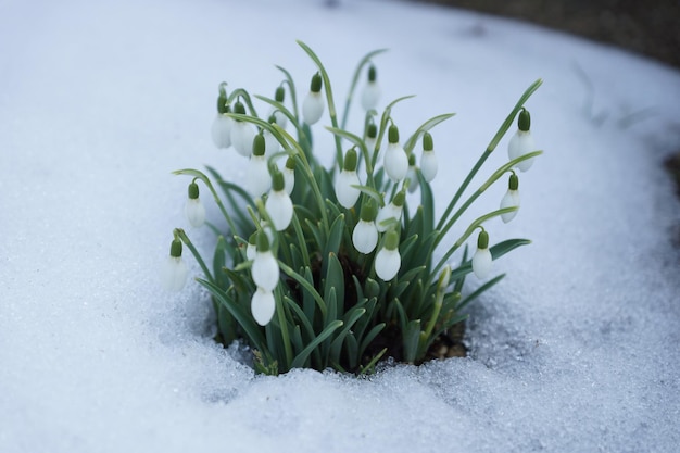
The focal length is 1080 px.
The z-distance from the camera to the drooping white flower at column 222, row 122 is five hundred seven millimetres.
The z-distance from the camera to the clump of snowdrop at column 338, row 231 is four hundred ninety-seven millimetres.
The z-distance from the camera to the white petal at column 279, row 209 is four hundred thirty-nine millimetres.
